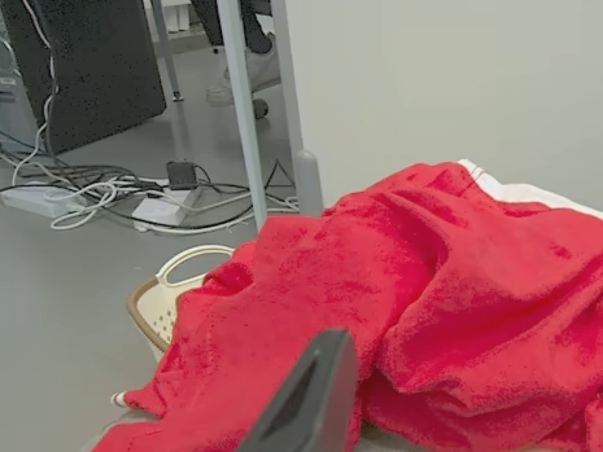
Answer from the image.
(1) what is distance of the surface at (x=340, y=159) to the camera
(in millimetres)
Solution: Maybe 1047mm.
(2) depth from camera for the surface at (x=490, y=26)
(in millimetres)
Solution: The depth is 814mm.
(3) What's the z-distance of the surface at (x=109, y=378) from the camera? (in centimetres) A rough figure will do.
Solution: Its depth is about 100cm.
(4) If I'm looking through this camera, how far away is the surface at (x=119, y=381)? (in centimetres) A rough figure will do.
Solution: 99cm.
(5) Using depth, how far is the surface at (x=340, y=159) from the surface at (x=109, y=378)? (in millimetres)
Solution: Best guess: 465mm.
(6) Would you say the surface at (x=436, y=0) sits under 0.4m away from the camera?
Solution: no
